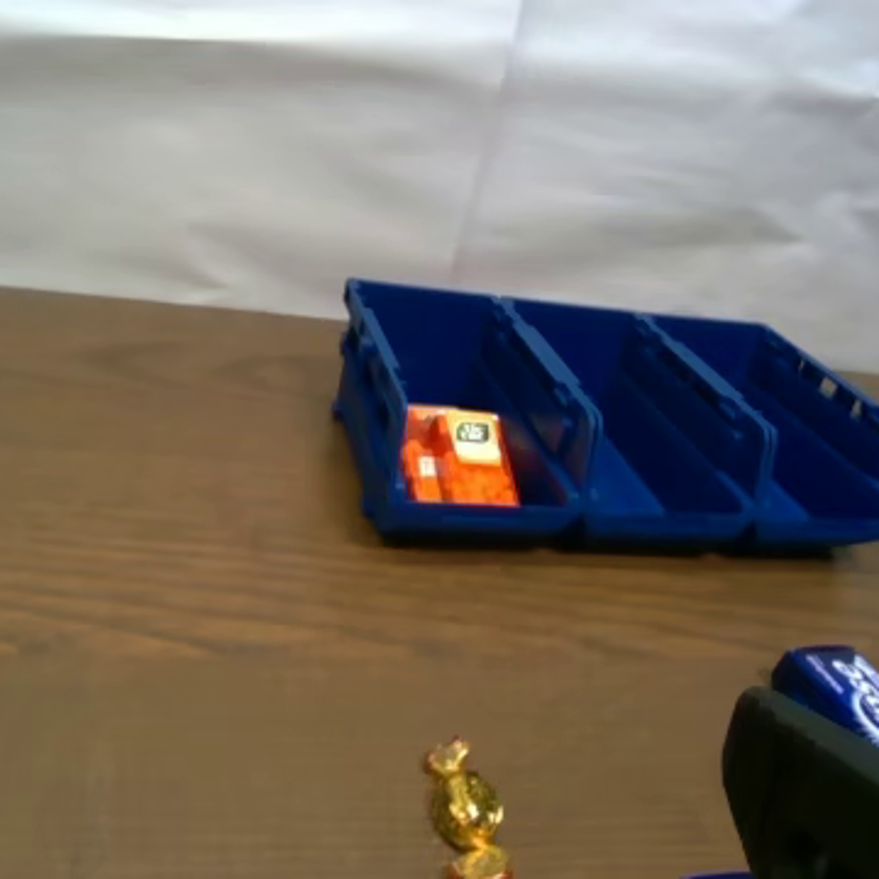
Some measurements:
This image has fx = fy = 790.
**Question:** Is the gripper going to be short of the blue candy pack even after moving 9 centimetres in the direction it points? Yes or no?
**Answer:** yes

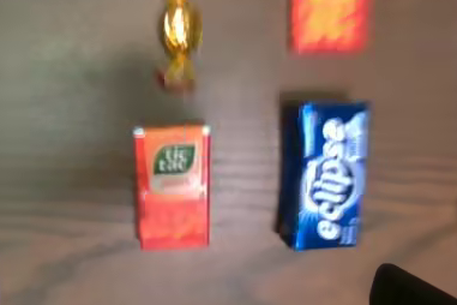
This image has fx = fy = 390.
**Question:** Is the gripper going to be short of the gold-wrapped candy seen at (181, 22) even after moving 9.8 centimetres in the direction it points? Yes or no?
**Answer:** yes

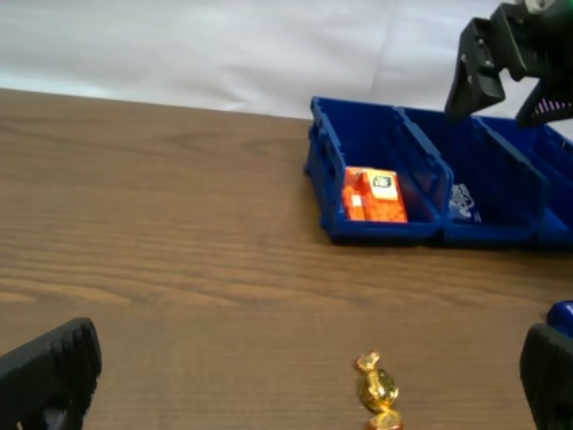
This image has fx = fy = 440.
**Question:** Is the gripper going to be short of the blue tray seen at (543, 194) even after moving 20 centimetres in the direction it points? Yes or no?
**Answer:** yes

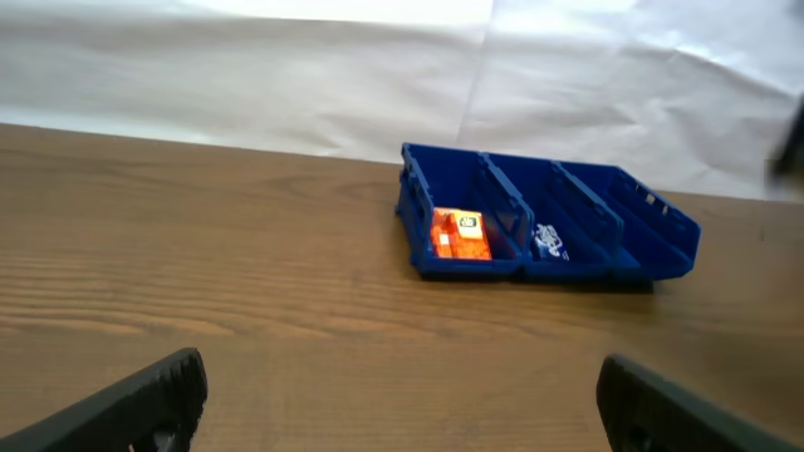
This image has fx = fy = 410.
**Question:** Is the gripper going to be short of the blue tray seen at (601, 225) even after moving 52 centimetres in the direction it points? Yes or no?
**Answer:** no

